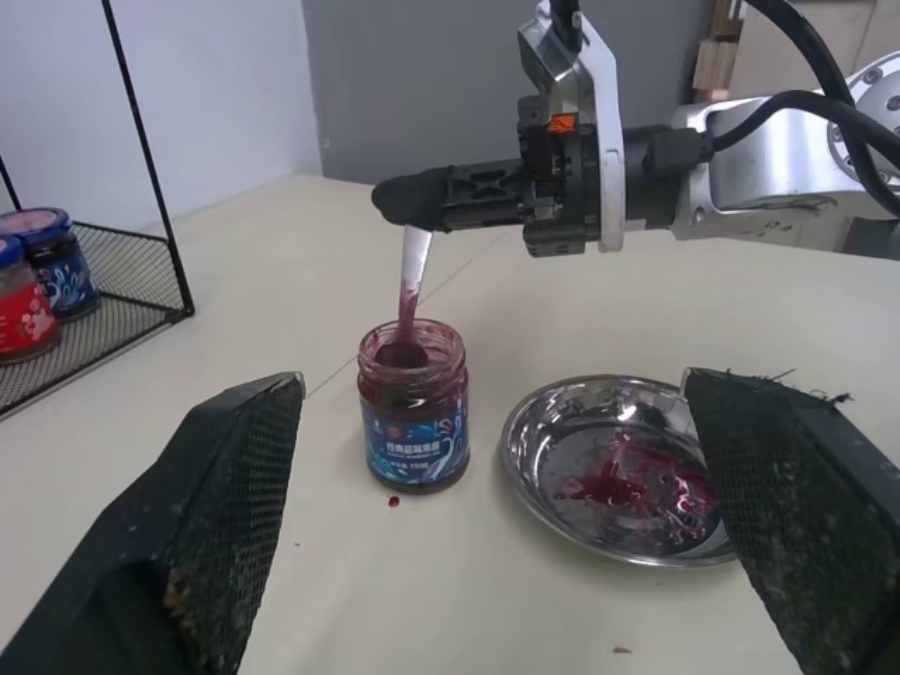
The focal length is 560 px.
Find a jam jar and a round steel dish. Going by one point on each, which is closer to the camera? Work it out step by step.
Jam jar: at (48, 239), depth ≈ 44.2 cm
Round steel dish: at (601, 456), depth ≈ 31.2 cm
Depths: 31.2 < 44.2
Answer: round steel dish
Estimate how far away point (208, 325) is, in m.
0.463
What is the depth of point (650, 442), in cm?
32.0
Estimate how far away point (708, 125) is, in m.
0.229
